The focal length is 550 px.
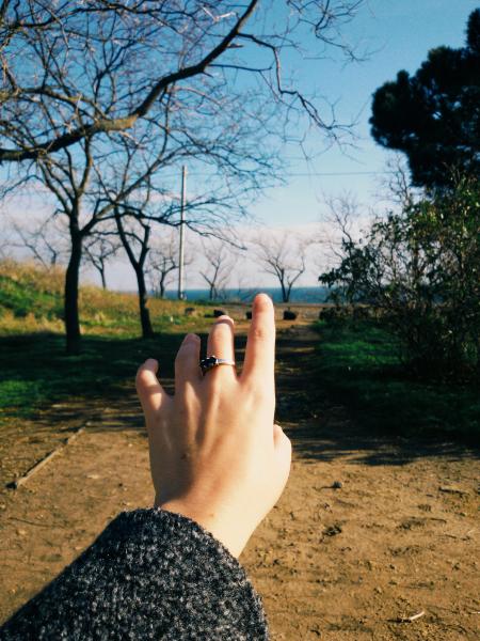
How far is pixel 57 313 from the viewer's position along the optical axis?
20328mm

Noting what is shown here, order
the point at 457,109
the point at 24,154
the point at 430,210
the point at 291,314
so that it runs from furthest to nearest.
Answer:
the point at 291,314 → the point at 457,109 → the point at 430,210 → the point at 24,154

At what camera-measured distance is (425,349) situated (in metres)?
8.98

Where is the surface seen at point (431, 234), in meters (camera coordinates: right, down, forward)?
(3.00, -1.35, 8.60)

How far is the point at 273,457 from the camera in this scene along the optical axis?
0.89 meters

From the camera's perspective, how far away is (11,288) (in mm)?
21234

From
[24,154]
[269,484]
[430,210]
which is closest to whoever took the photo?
[269,484]

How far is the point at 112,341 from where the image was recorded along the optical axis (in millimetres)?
16688

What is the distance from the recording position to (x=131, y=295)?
30.0 meters

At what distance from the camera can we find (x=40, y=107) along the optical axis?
721cm

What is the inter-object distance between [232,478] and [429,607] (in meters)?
3.03

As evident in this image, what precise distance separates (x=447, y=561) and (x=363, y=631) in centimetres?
101

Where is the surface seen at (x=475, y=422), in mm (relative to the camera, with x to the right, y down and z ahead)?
(2859, 1238, 6676)

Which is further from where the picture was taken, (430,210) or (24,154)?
(430,210)

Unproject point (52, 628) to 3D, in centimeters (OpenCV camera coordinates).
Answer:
(-21, 35, 62)

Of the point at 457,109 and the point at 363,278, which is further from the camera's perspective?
the point at 457,109

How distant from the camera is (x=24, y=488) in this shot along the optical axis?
525cm

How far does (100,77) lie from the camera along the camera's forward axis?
9602 millimetres

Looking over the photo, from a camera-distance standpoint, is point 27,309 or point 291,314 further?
point 291,314

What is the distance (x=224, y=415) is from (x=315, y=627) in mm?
2751

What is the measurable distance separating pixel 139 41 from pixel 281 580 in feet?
22.8

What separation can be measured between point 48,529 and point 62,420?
11.4 ft

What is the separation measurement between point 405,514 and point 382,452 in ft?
5.31
